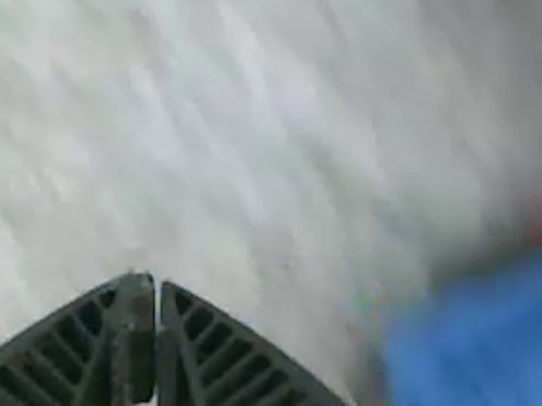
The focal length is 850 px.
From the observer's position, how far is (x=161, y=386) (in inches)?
4.85

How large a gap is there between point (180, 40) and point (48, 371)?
13.1 cm

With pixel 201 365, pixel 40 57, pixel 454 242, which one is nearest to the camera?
pixel 201 365

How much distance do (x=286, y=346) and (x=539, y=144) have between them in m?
0.092

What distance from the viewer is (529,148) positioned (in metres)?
0.244

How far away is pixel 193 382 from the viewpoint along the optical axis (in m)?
0.110

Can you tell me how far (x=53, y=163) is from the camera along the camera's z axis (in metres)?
0.228

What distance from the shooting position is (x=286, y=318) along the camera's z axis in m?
0.251

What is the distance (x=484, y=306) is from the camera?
0.694ft

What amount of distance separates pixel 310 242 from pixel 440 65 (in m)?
0.061

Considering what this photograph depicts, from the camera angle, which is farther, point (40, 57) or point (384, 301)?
point (384, 301)

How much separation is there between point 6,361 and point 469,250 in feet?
0.559

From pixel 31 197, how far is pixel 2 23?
4.8 centimetres

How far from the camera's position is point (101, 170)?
23.1 centimetres

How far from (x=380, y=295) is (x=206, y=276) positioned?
0.168 feet

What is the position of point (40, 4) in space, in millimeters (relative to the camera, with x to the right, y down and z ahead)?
(-60, -51, 215)

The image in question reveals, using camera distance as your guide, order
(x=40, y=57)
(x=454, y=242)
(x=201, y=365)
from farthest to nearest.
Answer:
(x=454, y=242) > (x=40, y=57) > (x=201, y=365)

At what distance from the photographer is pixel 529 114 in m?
0.240

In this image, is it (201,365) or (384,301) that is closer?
(201,365)

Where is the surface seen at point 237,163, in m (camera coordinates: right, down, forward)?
(-0.009, -0.011, 0.235)

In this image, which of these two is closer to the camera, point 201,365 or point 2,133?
point 201,365

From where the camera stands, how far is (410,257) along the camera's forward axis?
0.820 feet

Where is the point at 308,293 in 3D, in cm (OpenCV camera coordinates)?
(1.1, 2.6, 24.9)
